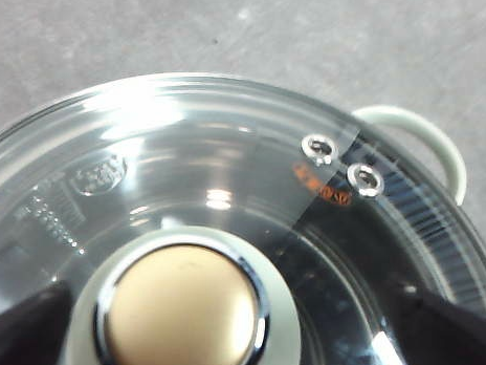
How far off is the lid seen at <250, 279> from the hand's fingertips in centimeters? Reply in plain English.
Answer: Straight-line range from the fingertips to the lid seen at <250, 279>: 0.8 cm.
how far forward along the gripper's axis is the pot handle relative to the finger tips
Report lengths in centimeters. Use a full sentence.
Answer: The pot handle lies ahead of the gripper tips, along the gripper axis, by 12.4 cm.
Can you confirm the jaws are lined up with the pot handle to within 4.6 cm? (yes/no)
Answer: No
